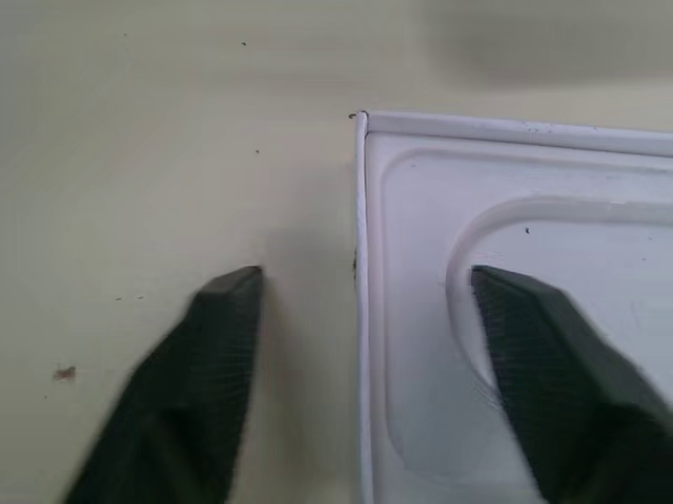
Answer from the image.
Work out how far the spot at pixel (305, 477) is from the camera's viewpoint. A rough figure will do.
89 millimeters
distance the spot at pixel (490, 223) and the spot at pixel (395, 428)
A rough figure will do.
61 millimeters
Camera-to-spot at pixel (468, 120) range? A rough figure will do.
116 millimeters
